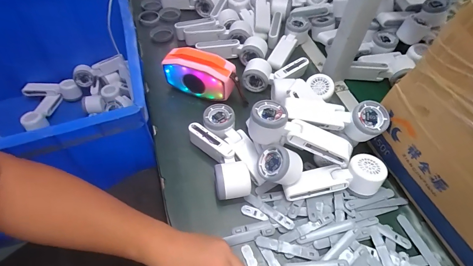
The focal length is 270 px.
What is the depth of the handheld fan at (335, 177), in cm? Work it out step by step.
Endpoints: (283, 185), (385, 179)
Actual span ≈ 17.2 cm
Span in pixels = √((385 - 283)² + (185 - 179)²) = 102 px
Distance = focal length · actual span / span in pixels = 270 · 17.2 / 102 = 45.5 cm
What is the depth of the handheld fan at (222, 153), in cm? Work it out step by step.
Endpoints: (198, 123), (234, 198)
Actual span ≈ 15.0 cm
Span in pixels = √((234 - 198)² + (198 - 123)²) = 83 px
Distance = focal length · actual span / span in pixels = 270 · 15.0 / 83 = 48.8 cm
